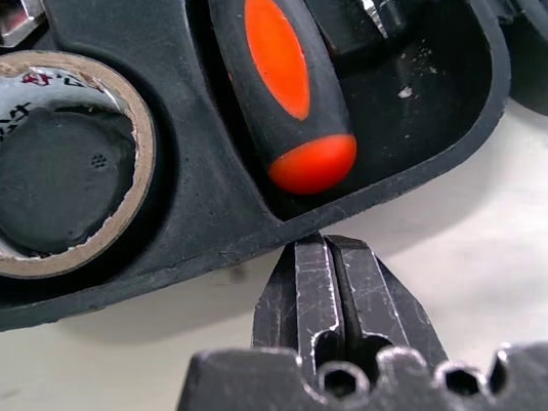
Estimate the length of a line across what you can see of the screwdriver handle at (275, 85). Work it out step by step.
Physical size ≈ 2.6 cm
Opposite edges: (238, 100), (332, 65)
Size in the image = sqrt((332 - 238)^2 + (100 - 65)^2) = 100 px
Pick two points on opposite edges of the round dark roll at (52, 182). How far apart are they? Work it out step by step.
Physical size ≈ 4.4 cm
Opposite edges: (5, 238), (114, 112)
Size in the image = sqrt((114 - 5)^2 + (238 - 112)^2) = 167 px
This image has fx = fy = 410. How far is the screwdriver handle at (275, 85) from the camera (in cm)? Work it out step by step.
Distance = focal length * physical size / size in the image = 410 * 2.6 / 100 = 10.7 cm
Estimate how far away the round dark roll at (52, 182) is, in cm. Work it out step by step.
Distance = focal length * physical size / size in the image = 410 * 4.4 / 167 = 10.8 cm
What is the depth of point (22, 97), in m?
0.111
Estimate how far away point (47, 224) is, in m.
0.107
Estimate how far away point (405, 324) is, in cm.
6.7
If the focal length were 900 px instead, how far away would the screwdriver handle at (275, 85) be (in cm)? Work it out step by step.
Distance = focal length * physical size / size in the image = 900 * 2.6 / 100 = 23.4 cm
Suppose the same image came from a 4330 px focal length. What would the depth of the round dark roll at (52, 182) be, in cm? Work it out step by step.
Distance = focal length * physical size / size in the image = 4330 * 4.4 / 167 = 114.1 cm
